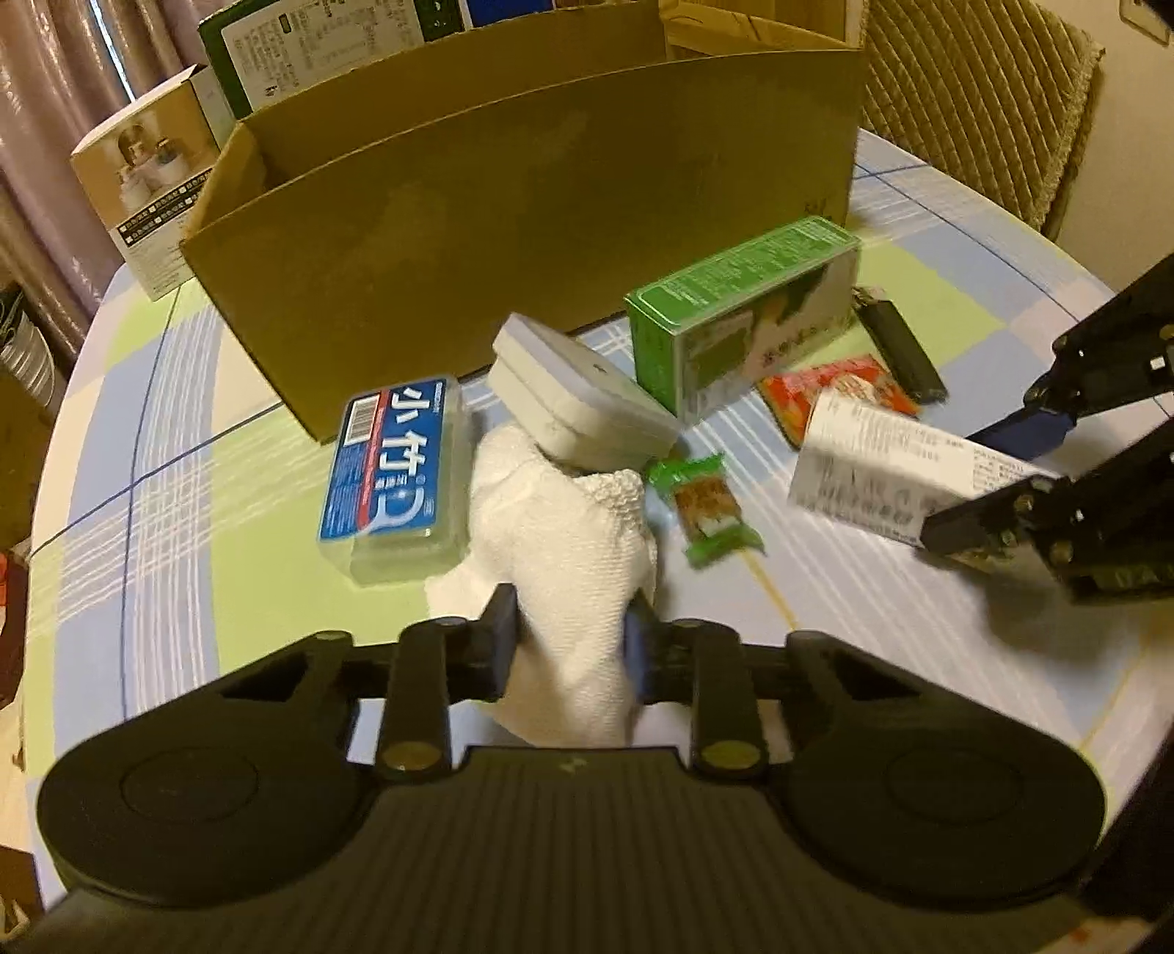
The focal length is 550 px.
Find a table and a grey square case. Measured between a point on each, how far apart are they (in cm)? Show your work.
Table: pixel (881, 632), depth ≈ 16.6 cm
Grey square case: pixel (580, 390), depth ≈ 17.6 cm
Gap across the image ≈ 13.6 cm
Depth gap = 17.6 − 16.6 = 1.0 cm
Straight-line distance = √(gap across the image² + depth gap²) = √(13.6² + 1.0²) = 13.6 cm
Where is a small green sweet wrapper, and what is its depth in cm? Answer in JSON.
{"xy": [705, 507], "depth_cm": 19.3}
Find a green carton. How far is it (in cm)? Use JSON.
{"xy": [742, 316], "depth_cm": 20.2}
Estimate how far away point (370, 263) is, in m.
0.198
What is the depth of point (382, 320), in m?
0.221
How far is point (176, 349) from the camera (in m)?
0.344
